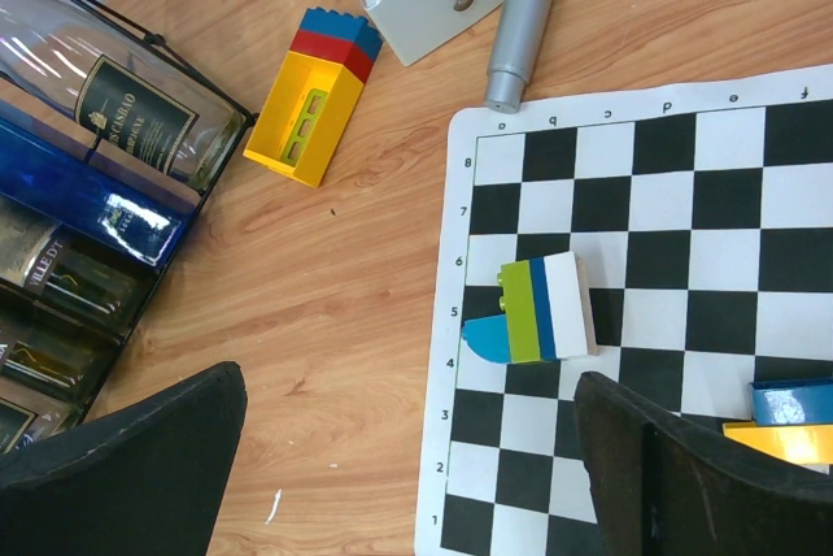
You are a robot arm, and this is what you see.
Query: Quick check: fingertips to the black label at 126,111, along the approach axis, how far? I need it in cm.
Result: roughly 31.7 cm
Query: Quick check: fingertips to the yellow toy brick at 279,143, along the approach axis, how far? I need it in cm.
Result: roughly 34.5 cm
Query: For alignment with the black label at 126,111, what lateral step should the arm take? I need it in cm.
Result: left by 23.4 cm
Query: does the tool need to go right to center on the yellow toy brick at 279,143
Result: no
